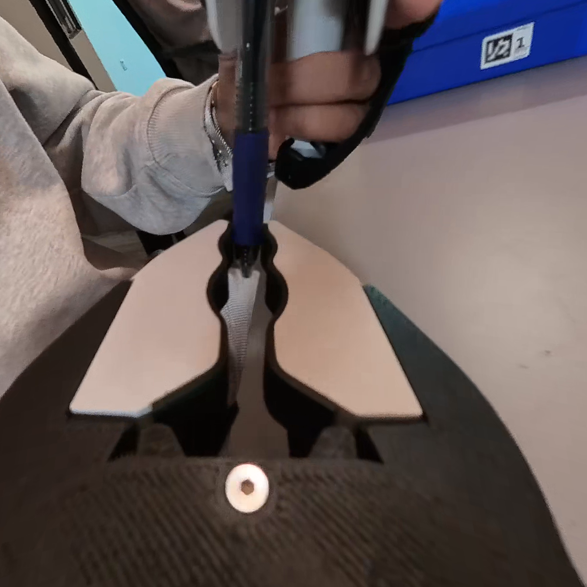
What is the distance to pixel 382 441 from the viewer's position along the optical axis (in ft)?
0.22

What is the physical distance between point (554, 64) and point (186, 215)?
0.40 metres

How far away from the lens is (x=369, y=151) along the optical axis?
0.34 metres

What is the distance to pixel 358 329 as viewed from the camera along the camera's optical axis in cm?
8.7

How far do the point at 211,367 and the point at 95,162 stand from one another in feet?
0.95

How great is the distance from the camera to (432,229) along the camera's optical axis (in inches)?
10.00

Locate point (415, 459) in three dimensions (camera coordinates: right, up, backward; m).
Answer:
(0.019, -0.026, -0.066)

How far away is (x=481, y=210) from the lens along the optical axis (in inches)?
10.01

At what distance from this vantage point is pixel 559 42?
34.0 cm

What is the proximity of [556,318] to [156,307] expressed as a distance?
19.5 centimetres

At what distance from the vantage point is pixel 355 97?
0.497ft

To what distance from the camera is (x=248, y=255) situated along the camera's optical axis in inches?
4.87

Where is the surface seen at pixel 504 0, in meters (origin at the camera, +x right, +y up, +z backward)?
(0.186, 0.264, -0.307)

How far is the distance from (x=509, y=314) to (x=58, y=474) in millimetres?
208

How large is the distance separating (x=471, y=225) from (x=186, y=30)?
2.614 ft

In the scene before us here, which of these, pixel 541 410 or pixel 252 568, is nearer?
pixel 252 568

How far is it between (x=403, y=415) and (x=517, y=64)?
1.419 ft

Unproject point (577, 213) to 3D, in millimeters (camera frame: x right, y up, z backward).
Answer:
(170, 52, -234)

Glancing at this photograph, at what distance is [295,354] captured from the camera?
3.11 inches
